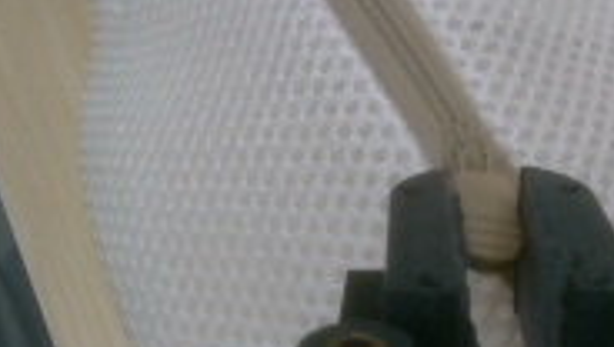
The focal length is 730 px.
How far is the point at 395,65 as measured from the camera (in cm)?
13.6

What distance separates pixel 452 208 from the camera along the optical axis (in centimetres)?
9.3

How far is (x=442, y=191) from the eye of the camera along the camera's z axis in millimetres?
99

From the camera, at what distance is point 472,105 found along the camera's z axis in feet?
0.43

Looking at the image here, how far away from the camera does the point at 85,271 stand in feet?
0.74

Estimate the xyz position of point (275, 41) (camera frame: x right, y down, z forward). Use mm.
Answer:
(-6, -28, 157)

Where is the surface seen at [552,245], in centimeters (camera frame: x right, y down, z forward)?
(2.9, 0.8, 8.2)

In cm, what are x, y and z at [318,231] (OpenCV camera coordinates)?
(0.3, 1.1, 13.2)

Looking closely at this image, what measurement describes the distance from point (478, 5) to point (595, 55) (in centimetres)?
2.9

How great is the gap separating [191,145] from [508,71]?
71mm

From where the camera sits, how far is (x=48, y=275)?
0.23m

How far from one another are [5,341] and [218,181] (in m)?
0.21

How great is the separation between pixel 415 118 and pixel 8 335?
0.26 meters

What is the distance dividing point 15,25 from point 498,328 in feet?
0.81

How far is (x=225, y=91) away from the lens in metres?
0.17

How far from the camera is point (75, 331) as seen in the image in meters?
0.22

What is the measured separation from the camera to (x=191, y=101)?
17.1cm
